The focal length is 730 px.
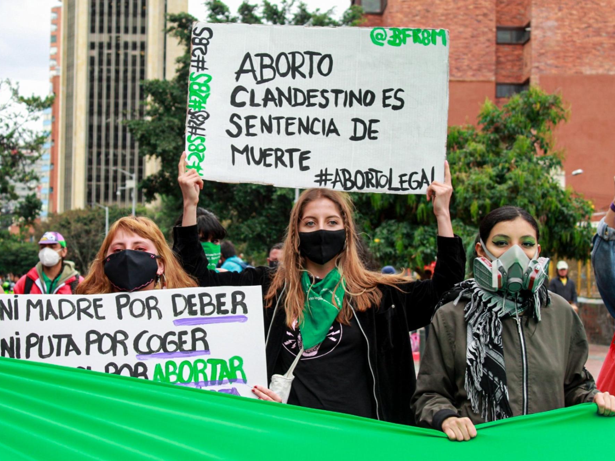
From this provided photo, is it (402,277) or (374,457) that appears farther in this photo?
(402,277)

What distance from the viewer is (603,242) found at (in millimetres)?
3470

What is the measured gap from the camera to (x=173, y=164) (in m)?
26.2

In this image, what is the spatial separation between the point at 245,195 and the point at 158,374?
901 inches

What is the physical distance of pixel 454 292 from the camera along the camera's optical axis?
9.87ft

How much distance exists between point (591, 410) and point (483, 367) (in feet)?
1.36

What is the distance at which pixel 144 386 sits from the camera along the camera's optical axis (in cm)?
280

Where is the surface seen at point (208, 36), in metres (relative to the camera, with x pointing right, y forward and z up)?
(-0.51, 3.78, 1.01)

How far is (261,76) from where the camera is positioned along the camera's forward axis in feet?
12.5

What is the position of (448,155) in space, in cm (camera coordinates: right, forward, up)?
(412, 2123, 221)

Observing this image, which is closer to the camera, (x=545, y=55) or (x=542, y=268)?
(x=542, y=268)

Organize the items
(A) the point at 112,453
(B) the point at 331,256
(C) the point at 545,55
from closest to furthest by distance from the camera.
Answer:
(A) the point at 112,453, (B) the point at 331,256, (C) the point at 545,55

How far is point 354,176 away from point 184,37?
23.9 metres

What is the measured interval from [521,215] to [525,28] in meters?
40.0

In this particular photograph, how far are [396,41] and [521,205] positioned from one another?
15.2 metres

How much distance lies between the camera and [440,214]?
10.7 ft

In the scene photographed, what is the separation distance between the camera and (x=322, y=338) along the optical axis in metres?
3.02

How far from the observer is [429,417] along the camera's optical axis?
2624 mm

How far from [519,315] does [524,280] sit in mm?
147

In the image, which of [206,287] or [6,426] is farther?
[206,287]

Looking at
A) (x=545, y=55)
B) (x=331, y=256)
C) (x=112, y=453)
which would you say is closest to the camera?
(x=112, y=453)

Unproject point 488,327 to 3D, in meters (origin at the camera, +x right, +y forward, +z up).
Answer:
(0.69, 2.77, -0.37)

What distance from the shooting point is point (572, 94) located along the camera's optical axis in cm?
3772
